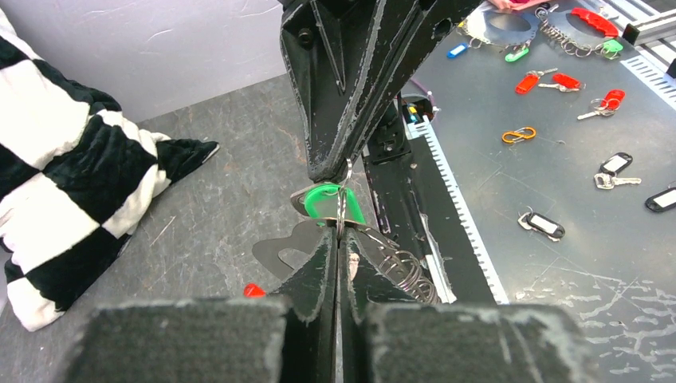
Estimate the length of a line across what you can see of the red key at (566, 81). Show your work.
Actual span ~ 4.7 cm
Endpoints: (553, 75), (579, 87)
Span in pixels = sqrt((579 - 553)**2 + (87 - 75)**2) = 29 px
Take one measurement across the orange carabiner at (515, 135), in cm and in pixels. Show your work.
Actual span ~ 5.3 cm
Endpoints: (502, 139), (535, 131)
Span in pixels = sqrt((535 - 502)**2 + (139 - 131)**2) = 34 px
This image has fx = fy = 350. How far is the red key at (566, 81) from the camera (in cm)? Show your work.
Depth = focal length * actual span / span in pixels = 350 * 4.7 / 29 = 56.7 cm
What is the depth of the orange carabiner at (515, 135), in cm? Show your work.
Depth = focal length * actual span / span in pixels = 350 * 5.3 / 34 = 54.6 cm
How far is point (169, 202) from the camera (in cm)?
67.6
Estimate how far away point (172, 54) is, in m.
0.801
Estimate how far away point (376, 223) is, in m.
0.529
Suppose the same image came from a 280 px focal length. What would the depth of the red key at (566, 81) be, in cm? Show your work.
Depth = focal length * actual span / span in pixels = 280 * 4.7 / 29 = 45.4 cm
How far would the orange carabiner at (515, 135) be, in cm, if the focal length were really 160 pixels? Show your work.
Depth = focal length * actual span / span in pixels = 160 * 5.3 / 34 = 24.9 cm
